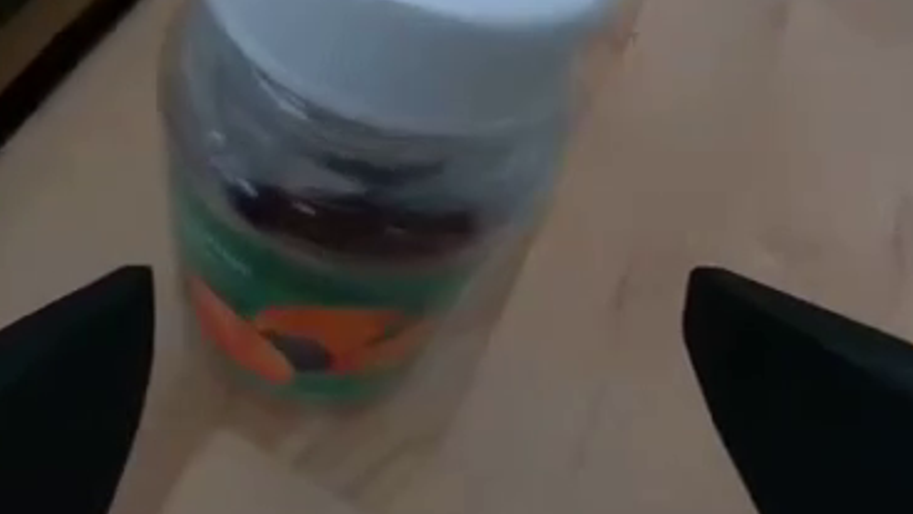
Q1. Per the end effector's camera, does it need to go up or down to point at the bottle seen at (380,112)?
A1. up

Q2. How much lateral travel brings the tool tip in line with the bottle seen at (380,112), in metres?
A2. left 0.008

